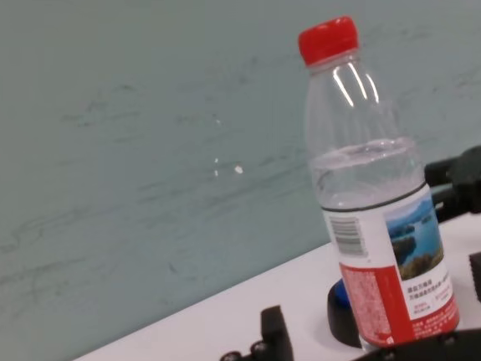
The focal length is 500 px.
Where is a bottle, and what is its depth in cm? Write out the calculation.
Location: (380, 203)
Opposite edges: (316, 193), (423, 168)
Apparent size = √((423 - 316)² + (193 - 168)²) = 110 px
Physical size ≈ 6.3 cm
Depth = focal length × physical size / apparent size = 500 × 6.3 / 110 = 28.6 cm
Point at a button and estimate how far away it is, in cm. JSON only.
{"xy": [340, 308], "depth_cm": 39.5}
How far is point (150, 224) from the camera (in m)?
0.54
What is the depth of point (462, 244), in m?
0.52
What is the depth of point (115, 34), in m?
0.50
